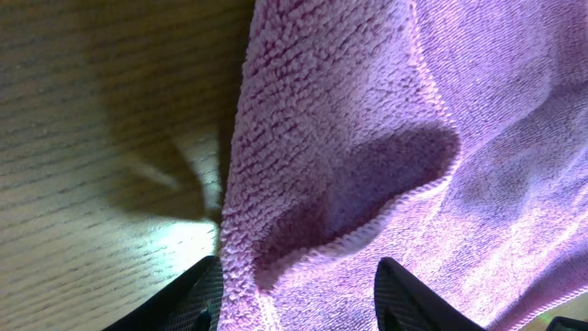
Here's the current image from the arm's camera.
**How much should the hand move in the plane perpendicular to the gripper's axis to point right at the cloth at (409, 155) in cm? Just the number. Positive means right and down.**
[4.2, -2.8]

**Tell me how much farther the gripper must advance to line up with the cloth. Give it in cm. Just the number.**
2.7

